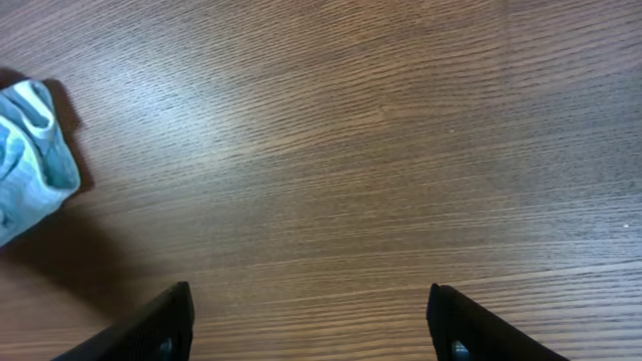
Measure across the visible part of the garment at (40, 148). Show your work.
Physical span ≈ 11.7 cm
Edges: (40, 82), (40, 220)
Span in pixels = 220 − 82 = 138 px
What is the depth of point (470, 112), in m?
0.198
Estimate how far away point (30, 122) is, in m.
0.253
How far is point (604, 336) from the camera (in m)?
0.221
